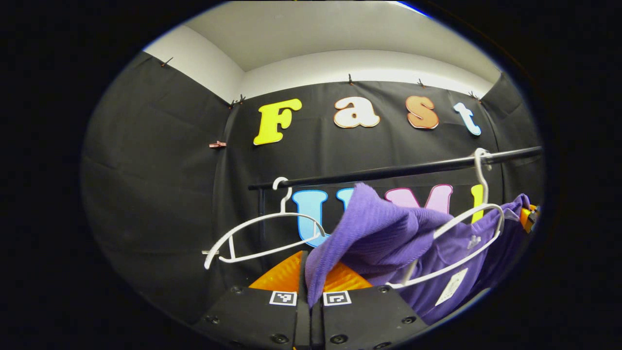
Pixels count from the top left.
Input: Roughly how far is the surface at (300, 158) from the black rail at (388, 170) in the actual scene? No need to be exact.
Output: Looks like 55cm.
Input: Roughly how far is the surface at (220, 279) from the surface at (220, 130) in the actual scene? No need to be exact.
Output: Looks like 109cm.
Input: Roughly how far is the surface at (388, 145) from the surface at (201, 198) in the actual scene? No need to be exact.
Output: Looks like 101cm.
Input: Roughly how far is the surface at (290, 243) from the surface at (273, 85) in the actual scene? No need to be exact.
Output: Looks like 138cm.
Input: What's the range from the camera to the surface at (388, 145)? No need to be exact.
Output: 66cm.
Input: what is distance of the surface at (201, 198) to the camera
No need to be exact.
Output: Roughly 69cm.
